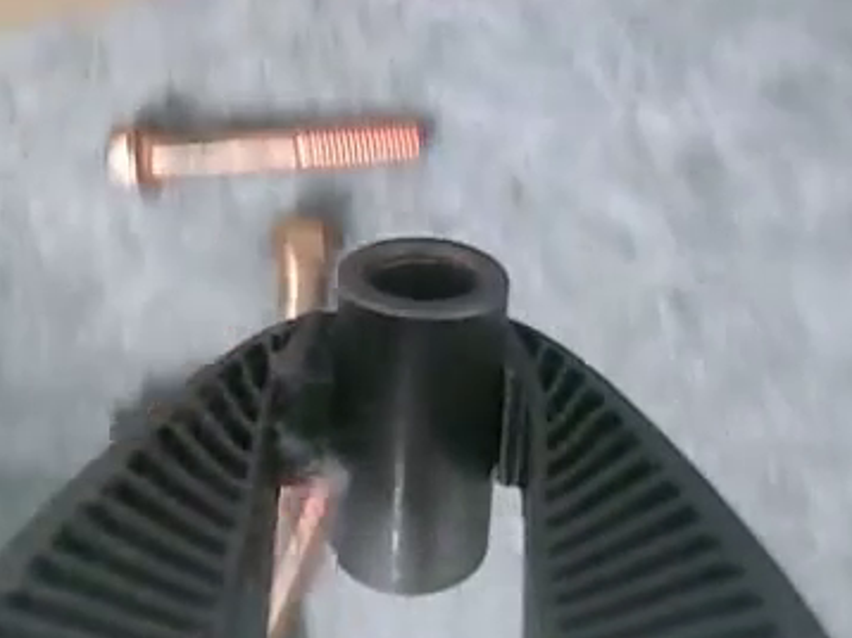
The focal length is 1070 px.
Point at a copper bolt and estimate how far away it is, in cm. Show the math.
Location: (148, 160)
Opposite edges: (108, 159), (419, 150)
Apparent size = √((419 − 108)² + (159 − 150)²) = 311 px
True size ≈ 7.3 cm
Distance from the camera = focal length × true size / apparent size = 1070 × 7.3 / 311 = 25.1 cm
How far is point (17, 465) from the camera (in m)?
0.28
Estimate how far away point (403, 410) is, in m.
0.11
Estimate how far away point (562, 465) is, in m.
0.10
